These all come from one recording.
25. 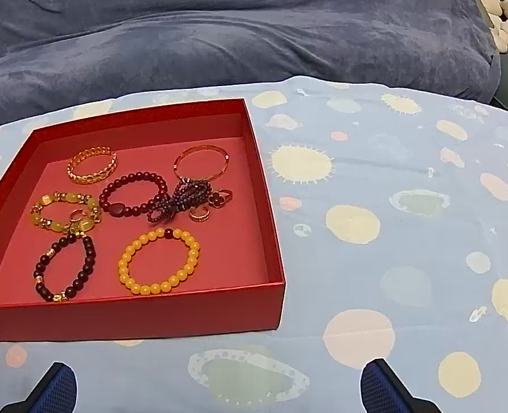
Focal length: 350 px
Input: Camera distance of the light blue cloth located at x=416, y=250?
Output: 0.270m.
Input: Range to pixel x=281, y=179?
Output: 0.334m.
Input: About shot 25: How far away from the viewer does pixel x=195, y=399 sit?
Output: 0.183m.
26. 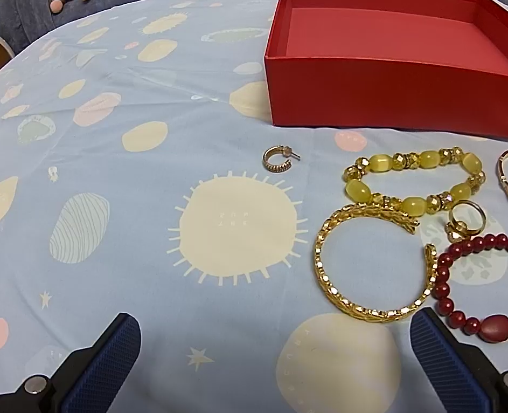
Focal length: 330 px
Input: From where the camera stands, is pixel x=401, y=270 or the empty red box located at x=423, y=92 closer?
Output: Pixel x=401, y=270.
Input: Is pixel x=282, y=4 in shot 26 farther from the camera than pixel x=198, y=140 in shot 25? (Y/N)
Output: N.
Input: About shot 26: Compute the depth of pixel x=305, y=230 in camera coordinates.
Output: 0.157m.
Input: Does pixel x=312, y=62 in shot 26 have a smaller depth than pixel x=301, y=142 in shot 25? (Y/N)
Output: Y.
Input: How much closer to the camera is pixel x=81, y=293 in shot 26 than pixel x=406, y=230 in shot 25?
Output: 0.137m.
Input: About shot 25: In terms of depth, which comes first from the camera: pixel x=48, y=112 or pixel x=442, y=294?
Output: Pixel x=442, y=294.
